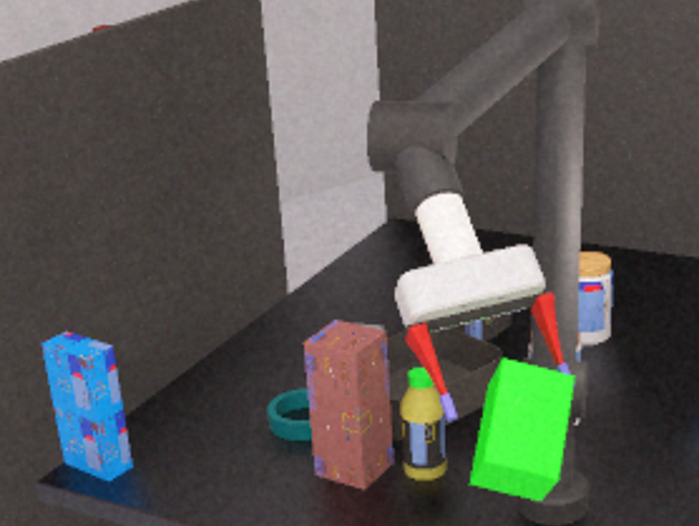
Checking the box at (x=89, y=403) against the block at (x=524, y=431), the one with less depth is the block.
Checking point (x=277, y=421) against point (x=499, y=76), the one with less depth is point (x=499, y=76).
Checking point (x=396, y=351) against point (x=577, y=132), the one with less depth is point (x=577, y=132).
